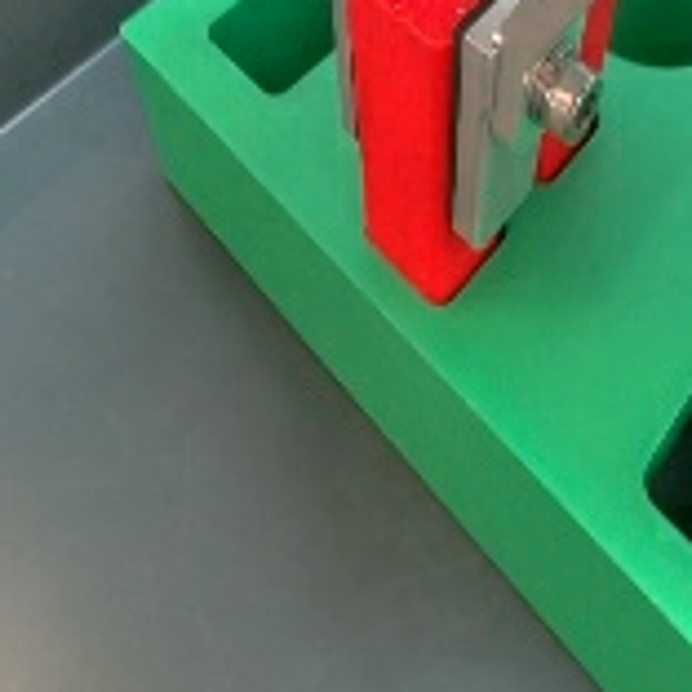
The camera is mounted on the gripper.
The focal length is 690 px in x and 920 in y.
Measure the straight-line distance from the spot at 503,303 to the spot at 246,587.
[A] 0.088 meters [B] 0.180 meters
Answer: [A] 0.088 meters
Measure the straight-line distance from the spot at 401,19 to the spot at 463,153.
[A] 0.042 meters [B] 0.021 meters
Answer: [B] 0.021 meters
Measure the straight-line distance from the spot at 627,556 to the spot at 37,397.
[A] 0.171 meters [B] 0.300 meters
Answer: [A] 0.171 meters
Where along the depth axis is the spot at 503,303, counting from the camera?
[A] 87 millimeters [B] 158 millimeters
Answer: [B] 158 millimeters
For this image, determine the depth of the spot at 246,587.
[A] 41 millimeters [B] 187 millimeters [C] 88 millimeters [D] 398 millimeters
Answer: [B] 187 millimeters
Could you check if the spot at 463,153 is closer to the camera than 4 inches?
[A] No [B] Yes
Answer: [A] No
